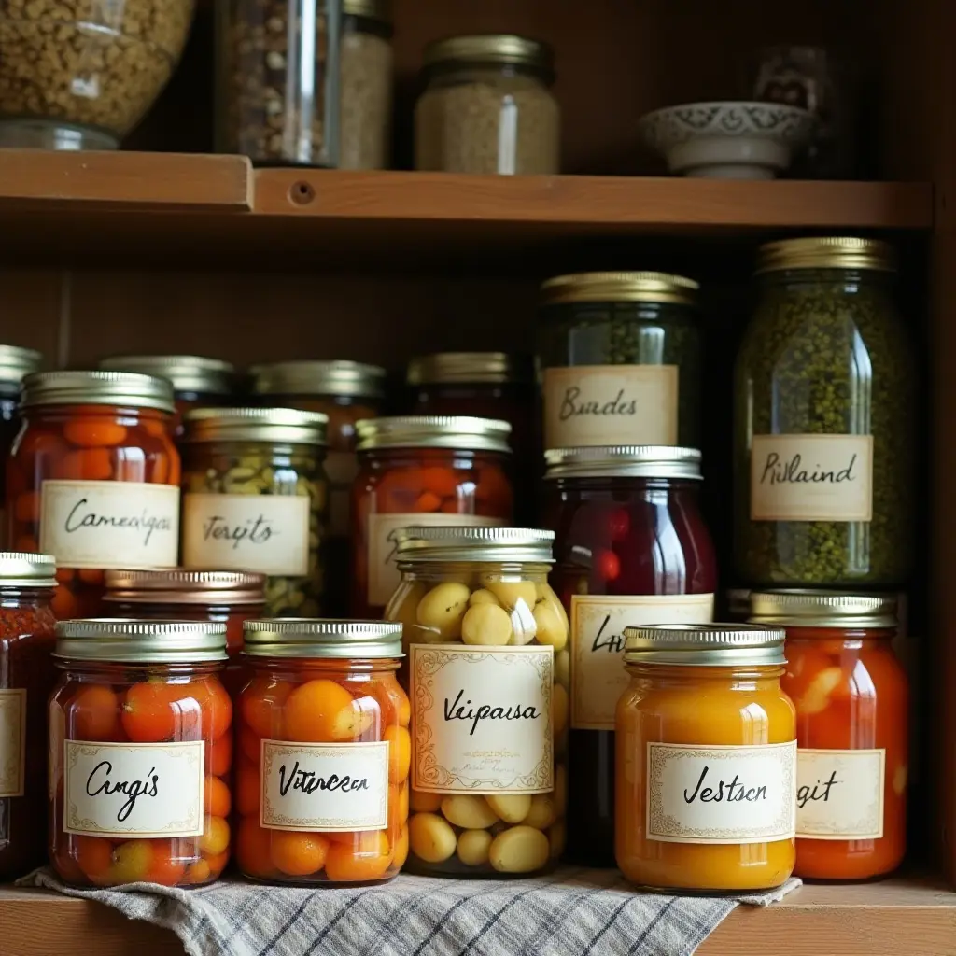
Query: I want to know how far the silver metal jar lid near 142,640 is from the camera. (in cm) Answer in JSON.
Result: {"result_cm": 96.2}
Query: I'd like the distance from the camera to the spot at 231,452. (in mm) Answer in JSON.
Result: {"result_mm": 1105}
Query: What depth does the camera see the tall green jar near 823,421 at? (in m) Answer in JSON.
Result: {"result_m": 1.067}
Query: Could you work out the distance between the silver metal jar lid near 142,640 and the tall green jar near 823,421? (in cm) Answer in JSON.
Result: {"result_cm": 34.6}
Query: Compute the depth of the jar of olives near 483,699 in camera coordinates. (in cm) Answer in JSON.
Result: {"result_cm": 99.8}
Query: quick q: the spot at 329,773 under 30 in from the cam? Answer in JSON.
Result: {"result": false}
